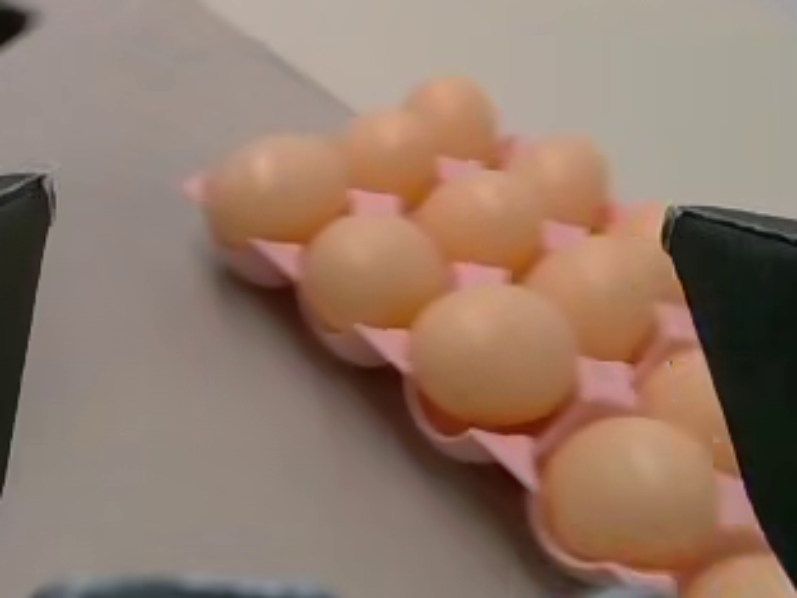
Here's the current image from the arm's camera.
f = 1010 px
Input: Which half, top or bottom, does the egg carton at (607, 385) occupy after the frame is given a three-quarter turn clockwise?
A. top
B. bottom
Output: A
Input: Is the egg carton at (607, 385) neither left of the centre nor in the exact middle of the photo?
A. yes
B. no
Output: A
